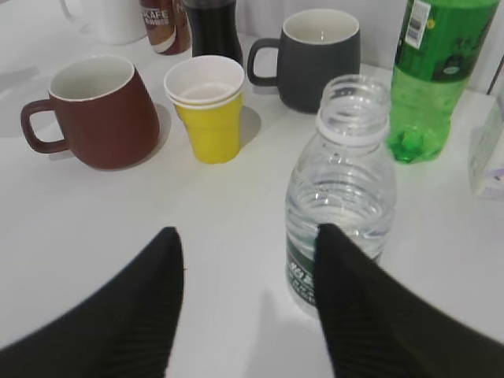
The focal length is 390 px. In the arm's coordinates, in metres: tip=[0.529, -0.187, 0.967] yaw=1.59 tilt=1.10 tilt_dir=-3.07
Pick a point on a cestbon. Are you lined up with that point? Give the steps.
Cestbon: pixel (342, 181)
Going straight down, the gripper lands at: (272, 371)
Offset right in the image ≈ 0.042 m
Offset up in the image ≈ 0.058 m
Image right, in the arm's axes = (cos(yaw), sin(yaw)) = (cos(1.59), sin(1.59)) = (-0.019, 1.000)
Image up, in the arm's axes = (-sin(yaw), cos(yaw)) = (-1.000, -0.019)
Move = offset right × image right + offset up × image up = 0.042 × (-0.019, 1.000) + 0.058 × (-1.000, -0.019) = (-0.059, 0.041) m
New position = tip + move = (0.529, -0.187) + (-0.059, 0.041) = (0.470, -0.146) m
Length of the move = √((-0.059)² + 0.041²) = 0.072 m
Lined up (within 0.02 m)? 0.072 ≥ 0.02, so no
